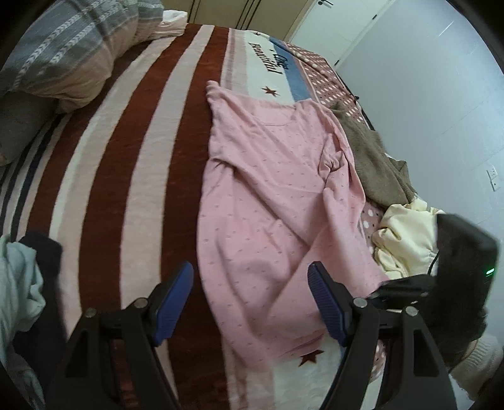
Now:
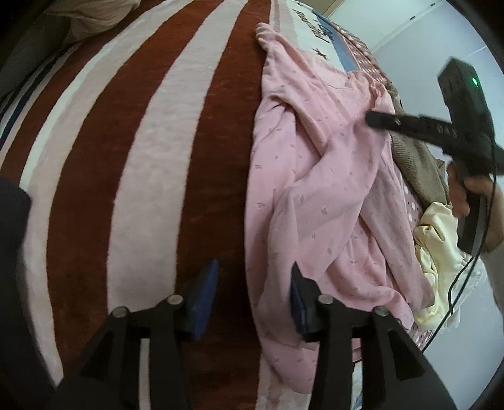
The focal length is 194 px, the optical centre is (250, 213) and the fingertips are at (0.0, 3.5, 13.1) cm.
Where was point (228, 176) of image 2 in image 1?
[187, 223]
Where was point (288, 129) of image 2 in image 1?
[225, 183]
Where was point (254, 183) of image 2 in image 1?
[201, 227]
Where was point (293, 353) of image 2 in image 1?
[243, 338]
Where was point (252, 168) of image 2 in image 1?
[200, 217]
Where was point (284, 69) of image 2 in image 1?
[225, 128]
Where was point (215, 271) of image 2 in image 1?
[183, 281]
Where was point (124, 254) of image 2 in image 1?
[130, 277]
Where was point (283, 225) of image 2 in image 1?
[223, 250]
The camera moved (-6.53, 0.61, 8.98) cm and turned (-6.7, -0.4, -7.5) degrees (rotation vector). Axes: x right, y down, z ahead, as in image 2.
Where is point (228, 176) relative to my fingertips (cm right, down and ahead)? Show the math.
Match in image 1: (187, 223)
Lens distortion: too large to triangulate
Depth by eye ≈ 17.1 cm
Right of the camera = (x - centre x) * depth / focal length = (228 - 250) * 17.1 / 194 = -1.9 cm
Down from the camera = (y - centre y) * depth / focal length = (176 - 213) * 17.1 / 194 = -3.3 cm
Offset = (right, down, depth) - fingertips = (-1.9, -3.3, 17.1) - (0.0, 3.5, 13.1) = (-1.9, -6.8, 4.0) cm
If I closed now, would that point be between the fingertips? no
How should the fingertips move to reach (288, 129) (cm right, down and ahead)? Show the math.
Match in image 1: (225, 183)
Lens distortion: small
Corrected for the turn = (225, 183) rotated by (6.7, 0.4, 7.5) degrees = (231, 156)
Parallax in x = 231 - 288 = -57 px
Pixels from centre = 231 - 250 = -19 px
Depth = (focal length * move right - pixels from centre * move ahead) / parallax = (194 * (-6.53) - (-19) * 8.98) / (-57) = (-1266.82 - (-170.62)) / (-57) = -1096.2 / (-57) = 19.2 cm
Right of the camera ≈ 4.1 cm
Down from the camera ≈ -9.1 cm
Offset = (right, down, depth) - fingertips = (4.1, -9.1, 19.2) - (0.0, 3.5, 13.1) = (4.1, -12.6, 6.1) cm
If I closed now, would that point be between the fingertips? no
